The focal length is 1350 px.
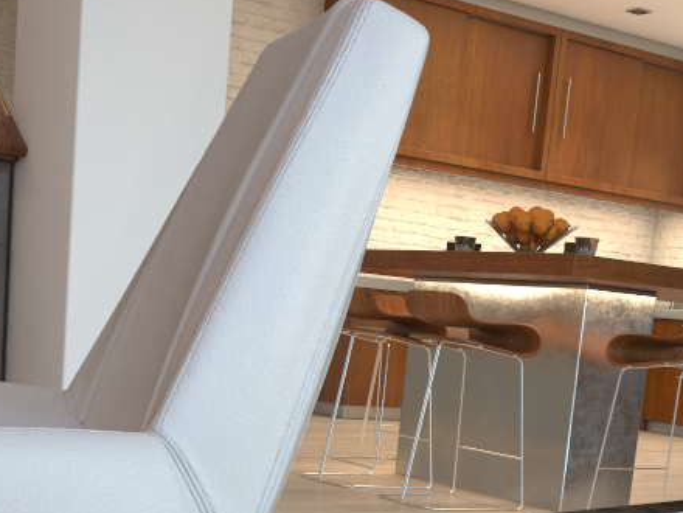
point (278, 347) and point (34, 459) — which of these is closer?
point (34, 459)

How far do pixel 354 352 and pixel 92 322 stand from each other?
16.8 feet

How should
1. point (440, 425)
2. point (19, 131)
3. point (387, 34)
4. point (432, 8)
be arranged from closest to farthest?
point (387, 34), point (19, 131), point (440, 425), point (432, 8)

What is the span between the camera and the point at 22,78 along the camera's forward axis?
405 centimetres

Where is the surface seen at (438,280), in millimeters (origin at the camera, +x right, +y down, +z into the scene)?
(402, 104, 5747)

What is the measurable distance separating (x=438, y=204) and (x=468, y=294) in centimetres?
440

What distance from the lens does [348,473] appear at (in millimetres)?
5649

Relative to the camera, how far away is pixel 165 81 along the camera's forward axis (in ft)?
12.7

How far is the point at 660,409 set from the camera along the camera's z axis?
10.1 metres

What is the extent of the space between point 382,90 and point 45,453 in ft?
1.83

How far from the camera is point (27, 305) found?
393 centimetres

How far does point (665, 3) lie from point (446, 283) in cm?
439

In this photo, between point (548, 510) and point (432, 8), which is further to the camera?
point (432, 8)

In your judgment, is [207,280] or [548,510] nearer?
[207,280]

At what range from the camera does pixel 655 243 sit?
441 inches

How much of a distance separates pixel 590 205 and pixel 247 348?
9611 millimetres

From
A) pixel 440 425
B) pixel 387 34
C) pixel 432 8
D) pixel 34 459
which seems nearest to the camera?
pixel 34 459

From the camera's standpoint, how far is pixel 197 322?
1.44m

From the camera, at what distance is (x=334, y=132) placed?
4.94 ft

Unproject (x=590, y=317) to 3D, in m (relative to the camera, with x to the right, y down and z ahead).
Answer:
(0.91, 0.23, 5.06)

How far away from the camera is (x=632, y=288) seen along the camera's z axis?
16.8 ft

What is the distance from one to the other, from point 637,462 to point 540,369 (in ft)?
8.49

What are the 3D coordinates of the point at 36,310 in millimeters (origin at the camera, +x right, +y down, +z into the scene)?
(-860, 150, 3876)
